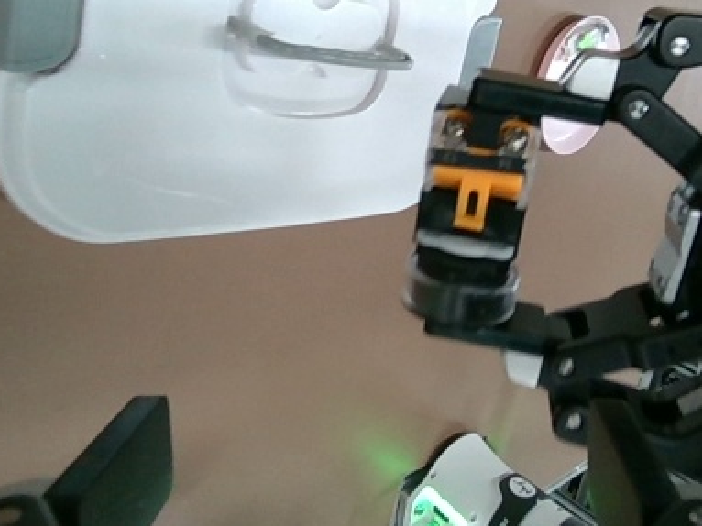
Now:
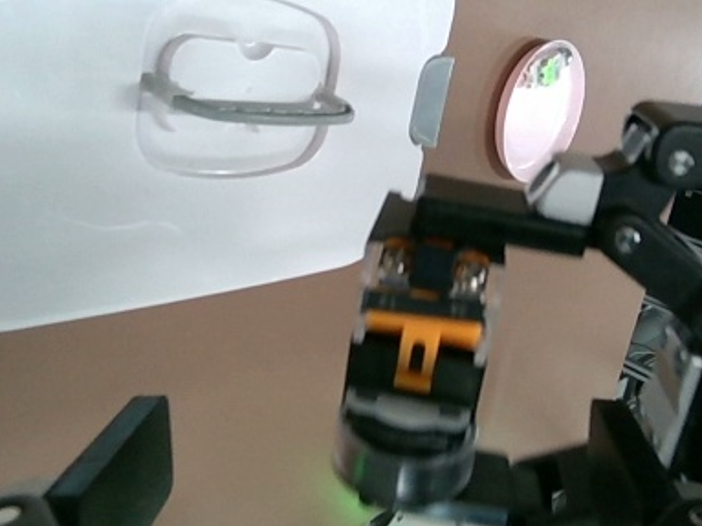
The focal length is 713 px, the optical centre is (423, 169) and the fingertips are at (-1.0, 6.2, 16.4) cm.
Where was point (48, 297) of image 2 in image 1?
[146, 215]
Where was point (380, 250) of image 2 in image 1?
[444, 119]
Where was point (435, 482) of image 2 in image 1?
[484, 309]
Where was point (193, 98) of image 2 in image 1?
[273, 38]
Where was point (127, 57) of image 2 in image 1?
[217, 0]
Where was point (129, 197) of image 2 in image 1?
[215, 129]
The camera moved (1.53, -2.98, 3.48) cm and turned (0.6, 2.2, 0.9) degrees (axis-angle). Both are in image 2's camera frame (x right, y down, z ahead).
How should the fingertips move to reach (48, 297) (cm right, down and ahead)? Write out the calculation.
Same point in image 1: (146, 215)
Lens distortion: small
Without the rotation = (146, 215) rotated by (-0.6, -2.2, -0.9) degrees = (115, 228)
Shift in y = 228 - 297 = -69 px
Pixels from centre = 228 - 169 = 59 px
Depth = (focal length * move down - pixels from centre * move ahead) / shift = (713 * (-2.98) - 59 * 3.48) / (-69) = (-2124.74 - 205.32) / (-69) = -2330.06 / (-69) = 33.8 cm
Right of the camera ≈ -18.0 cm
Down from the camera ≈ 6.1 cm
From the fingertips = (right, down, depth) - fingertips = (-18.0, 6.1, 33.8) - (-1.0, 6.2, 16.4) = (-17.0, -0.1, 17.4) cm
Would closing now pinch that exact spot? no
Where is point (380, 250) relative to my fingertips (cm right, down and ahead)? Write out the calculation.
Same point in image 1: (444, 119)
Lens distortion: small
Without the rotation = (444, 119) rotated by (-0.6, -2.2, -0.9) degrees = (416, 126)
Shift in y = 126 - 250 = -124 px
Pixels from centre = 126 - 169 = -43 px
Depth = (focal length * move down - pixels from centre * move ahead) / shift = (713 * (-2.98) - (-43) * 3.48) / (-124) = (-2124.74 - (-149.64)) / (-124) = -1975.1 / (-124) = 15.9 cm
Right of the camera = (x - centre x) * depth / focal length = (380 - 423) * 15.9 / 713 = -1.0 cm
Down from the camera = (y - centre y) * depth / focal length = (250 - 169) * 15.9 / 713 = 1.8 cm
From the fingertips = (right, down, depth) - fingertips = (-1.0, 1.8, 15.9) - (-1.0, 6.2, 16.4) = (0.0, -4.4, -0.5) cm
Would closing now pinch that exact spot? no
